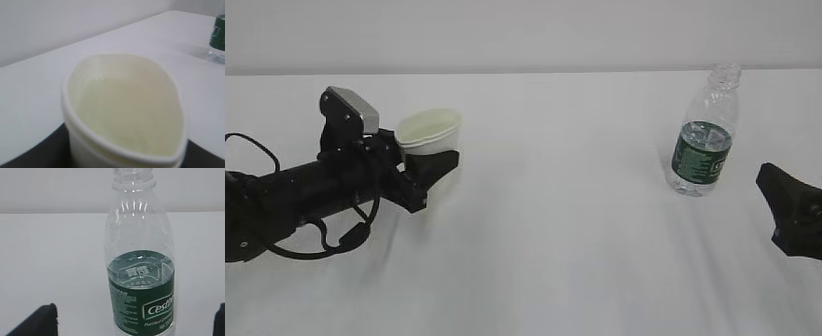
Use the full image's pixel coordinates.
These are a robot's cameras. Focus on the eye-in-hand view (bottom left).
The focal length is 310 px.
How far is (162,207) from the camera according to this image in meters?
0.523

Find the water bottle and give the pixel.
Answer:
(140, 262)

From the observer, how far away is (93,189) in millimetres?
528

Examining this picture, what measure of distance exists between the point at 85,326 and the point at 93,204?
0.270 metres

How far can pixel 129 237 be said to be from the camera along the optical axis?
0.778ft

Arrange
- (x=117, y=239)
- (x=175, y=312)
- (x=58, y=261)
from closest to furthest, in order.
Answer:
(x=117, y=239) < (x=175, y=312) < (x=58, y=261)

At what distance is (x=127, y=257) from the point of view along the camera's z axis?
0.242m

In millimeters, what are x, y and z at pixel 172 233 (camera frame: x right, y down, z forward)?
(92, -30, 469)

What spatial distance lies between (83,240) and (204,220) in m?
0.197

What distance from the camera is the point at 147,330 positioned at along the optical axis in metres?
0.267

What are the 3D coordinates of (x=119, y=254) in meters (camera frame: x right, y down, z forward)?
(0.005, 0.002, 0.244)

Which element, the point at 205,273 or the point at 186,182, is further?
the point at 186,182

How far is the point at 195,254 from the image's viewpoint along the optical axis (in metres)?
0.415

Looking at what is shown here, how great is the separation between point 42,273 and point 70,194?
178 millimetres

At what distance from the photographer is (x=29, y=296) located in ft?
1.261

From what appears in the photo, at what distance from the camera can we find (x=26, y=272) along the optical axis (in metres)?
0.428

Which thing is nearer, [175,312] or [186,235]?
[175,312]

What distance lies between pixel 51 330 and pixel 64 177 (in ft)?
1.463
